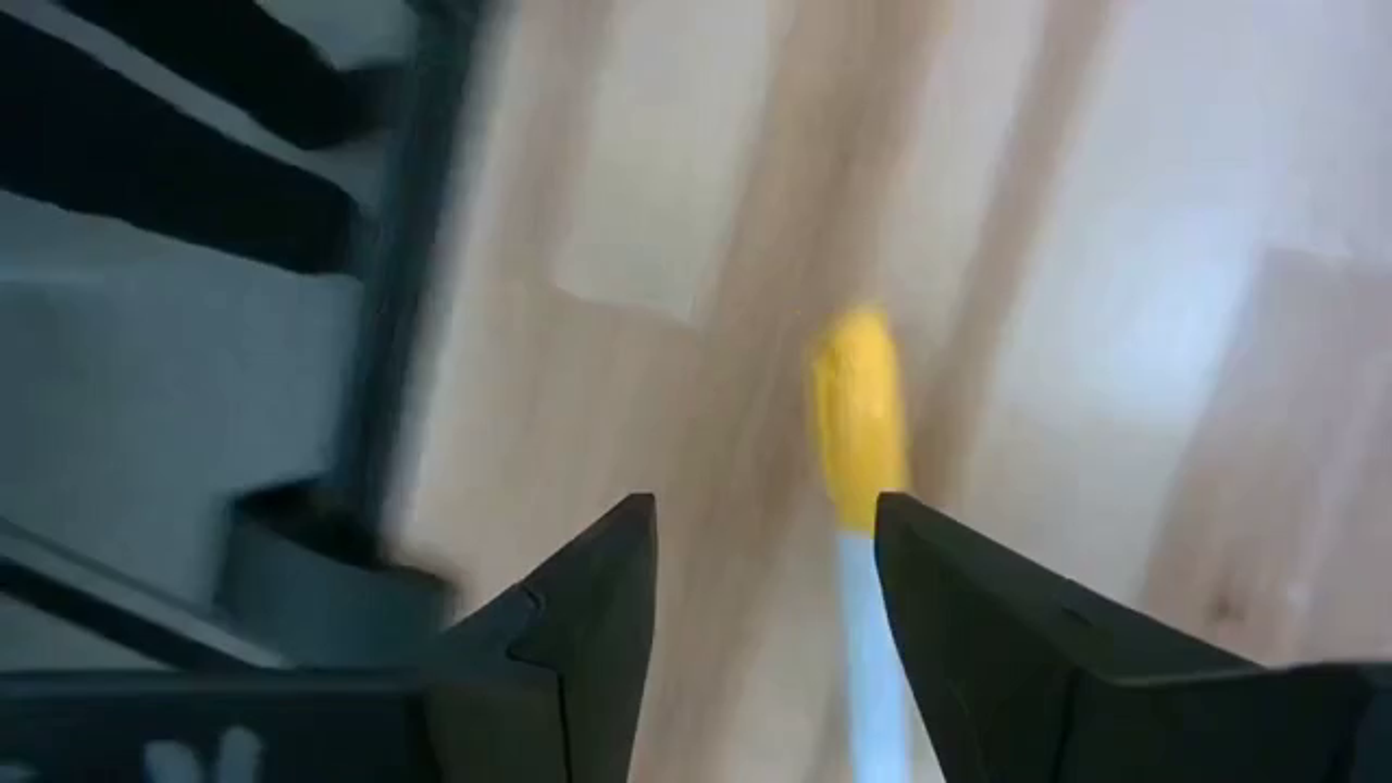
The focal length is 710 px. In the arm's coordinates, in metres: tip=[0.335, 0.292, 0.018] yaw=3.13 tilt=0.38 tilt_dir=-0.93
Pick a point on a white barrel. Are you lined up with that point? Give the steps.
White barrel: pixel (875, 651)
Where the gripper would land: (784, 486)
Gap right in the image ≈ 0.017 m
Gap up in the image ≈ -0.030 m
Image right, in the arm's axes = (cos(yaw), sin(yaw)) = (cos(3.13), sin(3.13)) = (-1.000, 0.012)
Image up, in the arm's axes = (-sin(yaw), cos(yaw)) = (-0.012, -1.000)
Move = gap right × image right + gap up × image up = 0.017 × (-1.000, 0.012) + (-0.030) × (-0.012, -1.000) = (-0.017, 0.030) m
New position = tip + move = (0.335, 0.292) + (-0.017, 0.030) = (0.318, 0.322) m
Length of the move = √((-0.017)² + 0.030²) = 0.034 m
Lined up (within 0.02 m)? 0.034 ≥ 0.02, so no
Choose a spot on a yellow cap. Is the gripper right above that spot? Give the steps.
Yellow cap: pixel (855, 414)
Where the gripper would land: (784, 486)
Gap right in the image ≈ 0.013 m
Gap up in the image ≈ 0.014 m
Image right, in the arm's axes = (cos(yaw), sin(yaw)) = (cos(3.13), sin(3.13)) = (-1.000, 0.012)
Image up, in the arm's axes = (-sin(yaw), cos(yaw)) = (-0.012, -1.000)
Move = gap right × image right + gap up × image up = 0.013 × (-1.000, 0.012) + 0.014 × (-0.012, -1.000) = (-0.013, -0.014) m
New position = tip + move = (0.335, 0.292) + (-0.013, -0.014) = (0.322, 0.278) m
Length of the move = √((-0.013)² + (-0.014)²) = 0.019 m
Lined up (within 0.02 m)? 0.019 < 0.02, so yes
